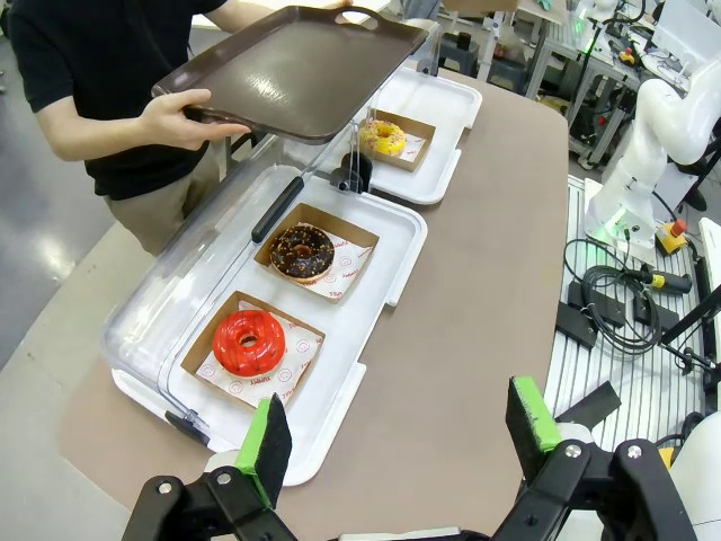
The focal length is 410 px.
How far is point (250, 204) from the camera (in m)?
0.439
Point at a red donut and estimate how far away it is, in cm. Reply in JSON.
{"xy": [249, 340], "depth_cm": 50.6}
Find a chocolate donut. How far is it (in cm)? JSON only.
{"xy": [301, 256], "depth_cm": 58.3}
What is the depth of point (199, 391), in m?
0.472
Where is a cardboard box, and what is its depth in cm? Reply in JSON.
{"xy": [417, 129], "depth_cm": 79.9}
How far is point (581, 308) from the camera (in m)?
0.770
